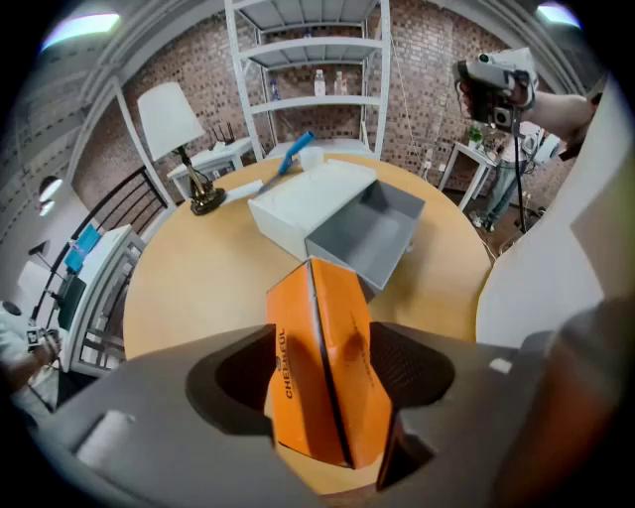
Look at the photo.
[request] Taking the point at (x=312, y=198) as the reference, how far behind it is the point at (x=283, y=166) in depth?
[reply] approximately 222 mm
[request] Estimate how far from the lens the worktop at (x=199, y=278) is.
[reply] approximately 244 mm
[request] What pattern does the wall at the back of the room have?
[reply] It has the pattern of exposed brickwork.
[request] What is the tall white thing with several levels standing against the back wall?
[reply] A shelving unit.
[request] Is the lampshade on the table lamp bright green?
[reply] No, it's white.
